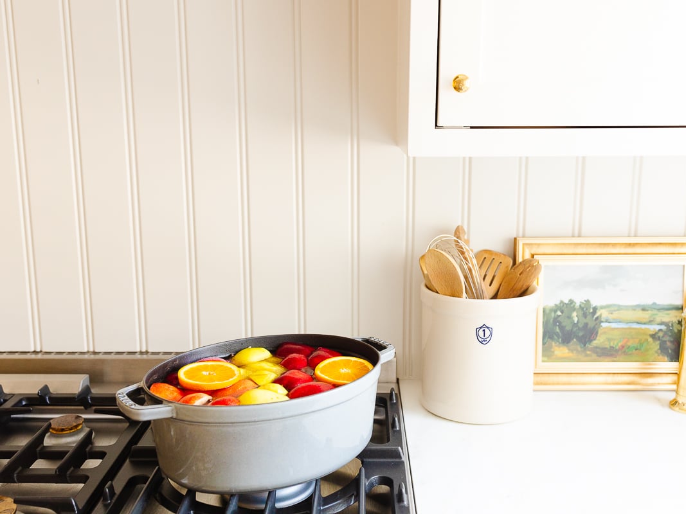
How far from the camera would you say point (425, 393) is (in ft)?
3.33

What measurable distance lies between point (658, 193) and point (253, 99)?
2.38 ft

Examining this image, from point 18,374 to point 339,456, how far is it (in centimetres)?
70

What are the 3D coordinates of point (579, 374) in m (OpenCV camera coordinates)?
(0.42, 0.21, 1.10)

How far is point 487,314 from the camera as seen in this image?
3.03 feet

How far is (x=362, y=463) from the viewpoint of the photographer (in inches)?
32.7

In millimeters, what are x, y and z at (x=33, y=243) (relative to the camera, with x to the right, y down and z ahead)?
(-566, -25, 1128)

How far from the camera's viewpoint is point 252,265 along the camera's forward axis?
112cm

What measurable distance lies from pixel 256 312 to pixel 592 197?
2.07 feet

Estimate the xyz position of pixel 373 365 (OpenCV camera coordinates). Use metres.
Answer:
(0.04, 0.14, 0.82)

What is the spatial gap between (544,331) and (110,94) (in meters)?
0.87

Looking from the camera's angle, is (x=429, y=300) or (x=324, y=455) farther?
(x=429, y=300)

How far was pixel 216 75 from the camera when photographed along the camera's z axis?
105 cm

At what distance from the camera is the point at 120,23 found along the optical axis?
41.1 inches

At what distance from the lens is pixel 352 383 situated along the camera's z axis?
737 mm

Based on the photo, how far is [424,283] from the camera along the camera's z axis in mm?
1042

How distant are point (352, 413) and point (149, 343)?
542mm

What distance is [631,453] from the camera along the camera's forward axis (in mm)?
879

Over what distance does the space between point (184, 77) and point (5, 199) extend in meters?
0.40

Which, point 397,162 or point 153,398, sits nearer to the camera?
point 153,398

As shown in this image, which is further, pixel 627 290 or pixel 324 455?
pixel 627 290
